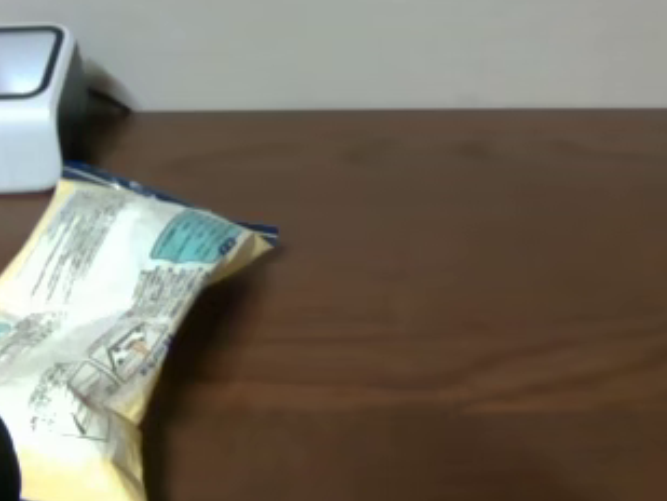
> In this image, is the point at [376, 251] over 600 millimetres away from the camera? Answer yes or no.
No
> Less than 900 millimetres from the camera: is that where the point at [508, 329] is? Answer yes or no.
Yes
> Check whether the distance from the camera to the point at [536, 374] exceeds 220 millimetres. Answer yes or no.
Yes
> Could you figure out which of the point at [557, 290] and the point at [186, 288] is farther away?
point at [557, 290]
> Which sits further from the lens, the point at [165, 165] or the point at [173, 253]?
point at [165, 165]
